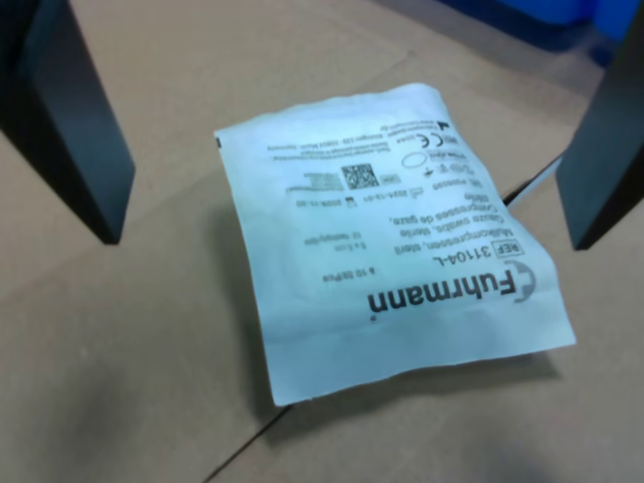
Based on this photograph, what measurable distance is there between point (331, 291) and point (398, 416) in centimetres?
3.5

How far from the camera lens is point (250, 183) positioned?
0.155 metres

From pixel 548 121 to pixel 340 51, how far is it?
85 mm

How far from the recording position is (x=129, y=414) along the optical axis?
0.472 feet

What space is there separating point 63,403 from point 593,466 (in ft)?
0.396

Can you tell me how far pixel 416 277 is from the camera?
14.2cm

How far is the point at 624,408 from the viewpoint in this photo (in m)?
0.149

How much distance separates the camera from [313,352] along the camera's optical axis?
5.34 inches

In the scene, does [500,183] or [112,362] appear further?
[500,183]

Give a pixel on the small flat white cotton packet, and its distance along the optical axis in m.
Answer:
(387,243), 0.146 m

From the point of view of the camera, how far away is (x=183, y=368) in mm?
152

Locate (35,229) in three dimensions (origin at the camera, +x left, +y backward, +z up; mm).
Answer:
(83, -181, 3)

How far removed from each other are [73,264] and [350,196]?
8.0 cm

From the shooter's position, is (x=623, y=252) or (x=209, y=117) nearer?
(x=623, y=252)

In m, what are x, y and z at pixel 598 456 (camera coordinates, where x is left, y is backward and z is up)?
(-0.061, -0.141, -0.049)

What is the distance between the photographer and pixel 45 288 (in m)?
0.167

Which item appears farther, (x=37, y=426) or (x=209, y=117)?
(x=209, y=117)

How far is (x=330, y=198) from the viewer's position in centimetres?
15.3
